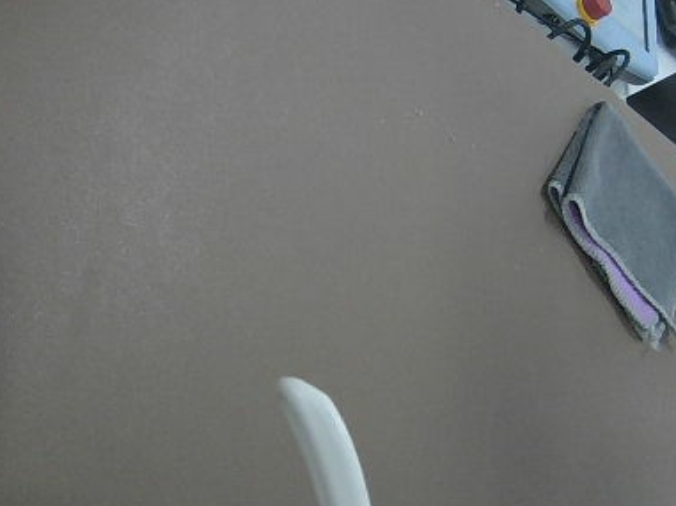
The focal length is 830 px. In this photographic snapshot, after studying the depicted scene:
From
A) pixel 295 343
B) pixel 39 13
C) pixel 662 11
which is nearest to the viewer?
pixel 39 13

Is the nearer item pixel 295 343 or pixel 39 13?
pixel 39 13

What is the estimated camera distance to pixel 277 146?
362mm

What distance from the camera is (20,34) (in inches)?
11.57

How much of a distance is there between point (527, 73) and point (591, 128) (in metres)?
0.06

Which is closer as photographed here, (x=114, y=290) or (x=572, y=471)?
(x=114, y=290)

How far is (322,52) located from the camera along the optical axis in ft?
1.32

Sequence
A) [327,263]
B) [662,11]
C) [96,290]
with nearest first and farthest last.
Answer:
[96,290]
[327,263]
[662,11]

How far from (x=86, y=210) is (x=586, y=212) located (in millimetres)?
316

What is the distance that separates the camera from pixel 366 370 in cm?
35.4

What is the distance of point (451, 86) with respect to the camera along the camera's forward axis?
0.47m

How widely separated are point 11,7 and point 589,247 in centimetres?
34.6

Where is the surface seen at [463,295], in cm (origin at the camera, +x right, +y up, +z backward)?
(6.3, -2.1, -41.4)

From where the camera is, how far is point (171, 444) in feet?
0.93

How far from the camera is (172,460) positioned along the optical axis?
0.924 ft

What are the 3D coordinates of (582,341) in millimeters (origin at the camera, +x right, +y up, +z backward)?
(138, -50, -471)

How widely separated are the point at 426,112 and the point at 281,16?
0.10 meters

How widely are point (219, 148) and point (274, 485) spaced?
0.14 m

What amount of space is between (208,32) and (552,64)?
28.6 cm

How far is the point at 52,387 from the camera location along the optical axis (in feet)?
0.86

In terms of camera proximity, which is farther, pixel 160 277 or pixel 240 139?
pixel 240 139

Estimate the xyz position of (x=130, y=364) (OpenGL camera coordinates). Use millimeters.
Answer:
(-71, -38, -282)

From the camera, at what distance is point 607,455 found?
45.1 cm
